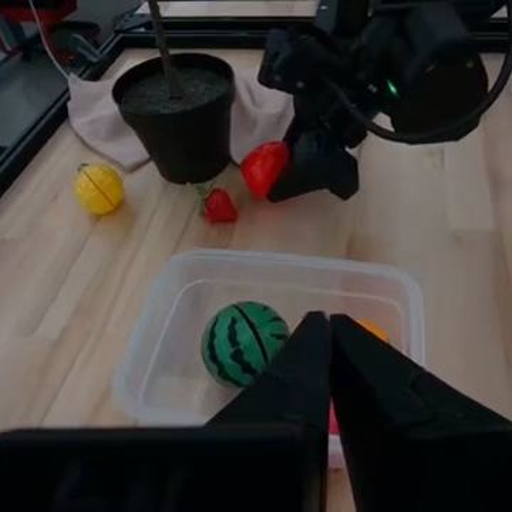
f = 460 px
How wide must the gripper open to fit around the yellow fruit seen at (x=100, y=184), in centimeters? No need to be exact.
The yellow fruit seen at (x=100, y=184): about 5 cm.
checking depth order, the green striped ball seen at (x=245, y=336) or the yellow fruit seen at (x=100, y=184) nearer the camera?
It's the green striped ball.
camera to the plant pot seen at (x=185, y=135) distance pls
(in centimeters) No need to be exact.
44 cm from the camera.
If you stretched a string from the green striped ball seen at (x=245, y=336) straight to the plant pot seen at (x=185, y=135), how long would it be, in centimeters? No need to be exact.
They're about 23 cm apart.
